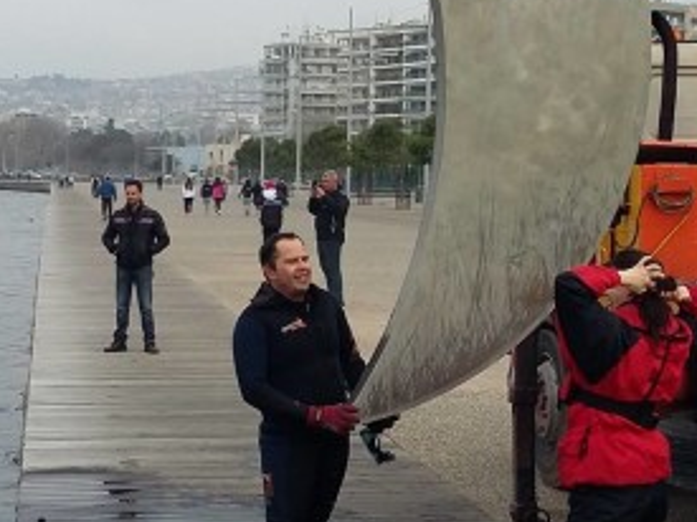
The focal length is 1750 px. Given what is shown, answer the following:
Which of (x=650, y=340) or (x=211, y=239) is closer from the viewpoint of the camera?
(x=650, y=340)

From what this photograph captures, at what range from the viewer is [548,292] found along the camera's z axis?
5641 millimetres

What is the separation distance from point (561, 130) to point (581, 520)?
1.24 metres

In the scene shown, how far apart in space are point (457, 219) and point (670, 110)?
432 cm

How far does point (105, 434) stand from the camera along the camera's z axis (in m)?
12.9

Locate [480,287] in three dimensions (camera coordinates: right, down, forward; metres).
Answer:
(0.42, 0.08, 5.57)

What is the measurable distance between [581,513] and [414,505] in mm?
4699

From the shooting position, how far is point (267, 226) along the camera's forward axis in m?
22.7

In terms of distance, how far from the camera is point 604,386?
18.3ft

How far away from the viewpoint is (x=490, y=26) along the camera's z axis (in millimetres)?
5439

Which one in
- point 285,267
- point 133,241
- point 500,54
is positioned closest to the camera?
point 500,54

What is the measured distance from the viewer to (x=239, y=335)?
264 inches

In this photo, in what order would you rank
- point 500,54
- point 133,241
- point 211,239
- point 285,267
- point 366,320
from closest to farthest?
point 500,54 < point 285,267 < point 133,241 < point 366,320 < point 211,239

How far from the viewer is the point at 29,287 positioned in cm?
3618

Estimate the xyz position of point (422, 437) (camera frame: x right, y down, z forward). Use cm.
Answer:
(54, 130, 1299)

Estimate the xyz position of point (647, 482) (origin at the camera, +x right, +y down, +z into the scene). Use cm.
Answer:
(95, 71, 558)

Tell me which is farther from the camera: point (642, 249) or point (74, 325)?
point (74, 325)

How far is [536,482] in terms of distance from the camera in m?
10.3

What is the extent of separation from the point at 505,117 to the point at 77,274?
81.5ft

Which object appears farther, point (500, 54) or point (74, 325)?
point (74, 325)

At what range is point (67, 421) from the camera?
13.5 m

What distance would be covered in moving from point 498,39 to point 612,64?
0.40 metres

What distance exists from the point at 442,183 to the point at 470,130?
7.4 inches
